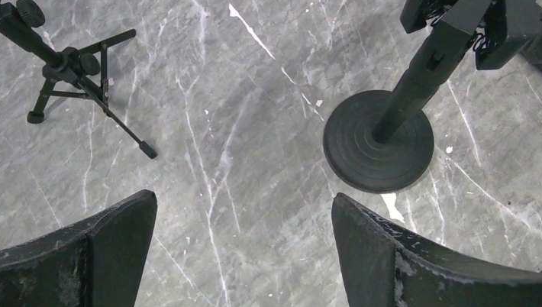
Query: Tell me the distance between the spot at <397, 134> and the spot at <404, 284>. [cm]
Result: 28.1 centimetres
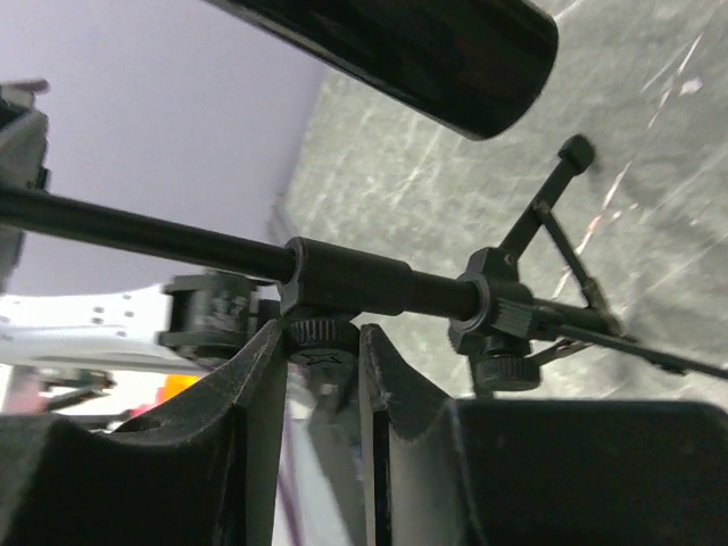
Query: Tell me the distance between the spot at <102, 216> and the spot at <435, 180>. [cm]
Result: 28.5 centimetres
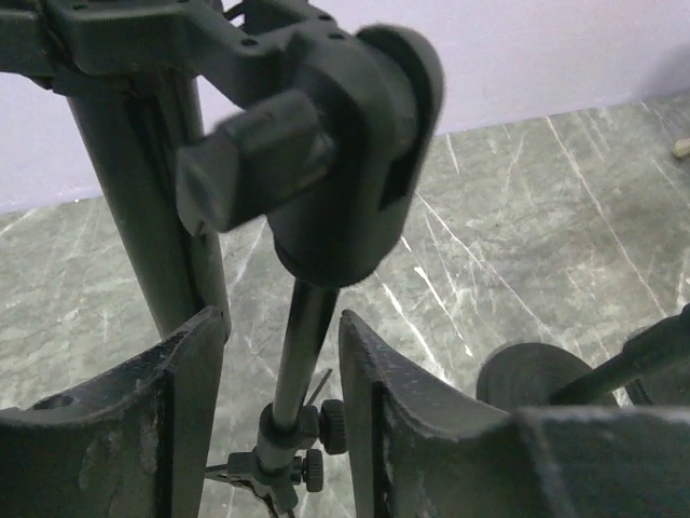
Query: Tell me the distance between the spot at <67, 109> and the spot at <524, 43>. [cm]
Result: 44.9 centimetres
